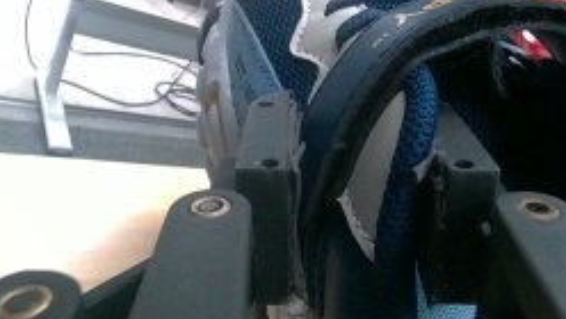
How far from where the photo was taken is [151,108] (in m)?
2.056

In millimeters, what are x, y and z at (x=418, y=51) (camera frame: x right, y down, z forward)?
(25, -20, 90)

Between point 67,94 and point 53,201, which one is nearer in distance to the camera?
point 53,201

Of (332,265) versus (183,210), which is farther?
(332,265)

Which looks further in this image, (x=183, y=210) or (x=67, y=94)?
(x=67, y=94)

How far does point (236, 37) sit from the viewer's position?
0.477 feet

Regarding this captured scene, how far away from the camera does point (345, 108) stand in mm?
90

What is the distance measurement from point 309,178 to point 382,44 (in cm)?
2.9

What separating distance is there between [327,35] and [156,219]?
0.410 m

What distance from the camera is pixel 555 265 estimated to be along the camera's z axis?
61 millimetres

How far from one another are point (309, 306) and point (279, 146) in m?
0.032

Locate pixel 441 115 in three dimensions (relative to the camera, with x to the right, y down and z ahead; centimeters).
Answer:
(3.1, -0.9, 9.5)

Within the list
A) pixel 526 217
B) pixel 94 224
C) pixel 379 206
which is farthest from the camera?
pixel 94 224

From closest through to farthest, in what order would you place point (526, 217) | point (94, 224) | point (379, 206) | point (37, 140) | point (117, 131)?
point (526, 217)
point (379, 206)
point (94, 224)
point (37, 140)
point (117, 131)

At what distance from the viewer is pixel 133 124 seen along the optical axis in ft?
6.221

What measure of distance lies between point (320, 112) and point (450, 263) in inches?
1.44

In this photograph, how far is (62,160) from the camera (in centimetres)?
51.4

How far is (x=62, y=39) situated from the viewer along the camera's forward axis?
1.678m

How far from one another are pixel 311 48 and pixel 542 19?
2.16 inches

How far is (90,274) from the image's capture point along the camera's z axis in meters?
0.412

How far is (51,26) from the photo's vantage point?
70.62 inches

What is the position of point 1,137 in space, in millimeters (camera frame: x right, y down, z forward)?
(-824, -65, 1502)

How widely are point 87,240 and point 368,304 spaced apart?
0.398 metres
